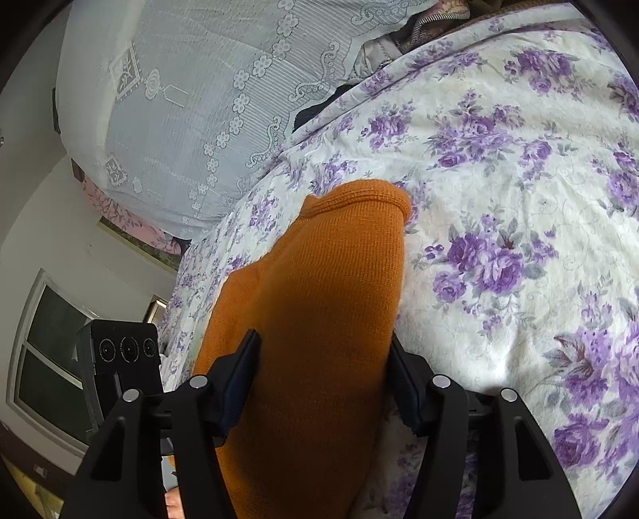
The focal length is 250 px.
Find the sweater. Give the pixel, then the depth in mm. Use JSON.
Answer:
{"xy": [320, 300], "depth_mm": 102}

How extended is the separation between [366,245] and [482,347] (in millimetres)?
67

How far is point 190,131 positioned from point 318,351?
2.229ft

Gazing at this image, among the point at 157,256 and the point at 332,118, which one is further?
the point at 157,256

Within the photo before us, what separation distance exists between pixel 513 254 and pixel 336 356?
8.7 centimetres

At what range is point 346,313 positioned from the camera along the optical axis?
0.098 metres

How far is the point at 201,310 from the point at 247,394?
358 millimetres

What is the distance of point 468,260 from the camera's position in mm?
99

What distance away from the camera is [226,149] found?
1.822 ft

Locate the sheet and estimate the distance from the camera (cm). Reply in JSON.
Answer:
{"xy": [519, 200], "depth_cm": 8.5}

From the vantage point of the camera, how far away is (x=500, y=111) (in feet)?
0.339

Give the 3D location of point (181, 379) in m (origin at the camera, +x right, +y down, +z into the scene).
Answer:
(-0.209, 0.162, 0.300)

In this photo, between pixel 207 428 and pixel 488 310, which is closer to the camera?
pixel 207 428

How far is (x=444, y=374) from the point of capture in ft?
0.274

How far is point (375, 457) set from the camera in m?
0.084

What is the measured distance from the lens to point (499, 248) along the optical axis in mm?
88

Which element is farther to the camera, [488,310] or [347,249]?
[347,249]

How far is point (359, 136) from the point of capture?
0.224 meters

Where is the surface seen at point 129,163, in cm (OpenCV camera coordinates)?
(-67.6, -38.3, 60.8)
